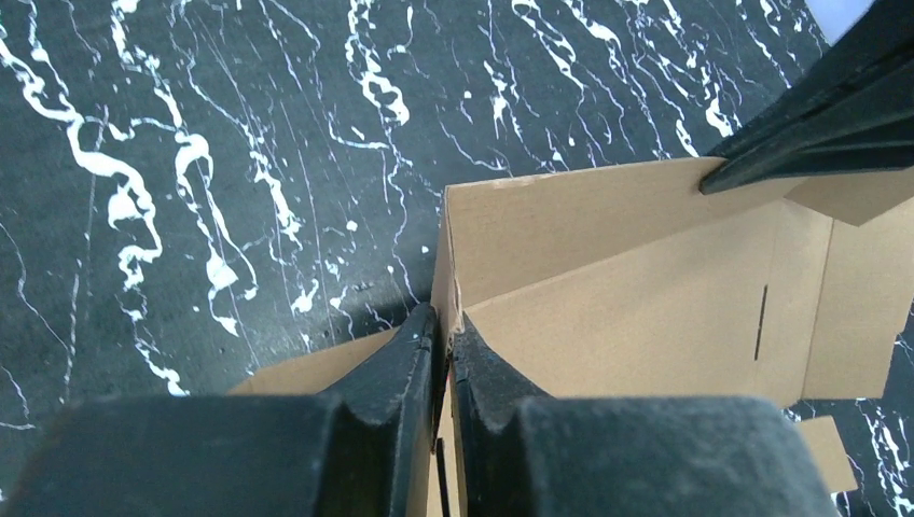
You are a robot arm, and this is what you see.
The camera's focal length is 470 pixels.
Is the paper box located at 642,288 positioned to the left or right of the gripper in this frame?
a: right
b: left
=> a: right
How far ahead, along the approach direction, is the paper box located at 642,288 from the gripper fingers?
a: 6.9 cm
b: 1.2 cm
c: 3.9 cm
d: 2.2 cm
=> a: 6.9 cm
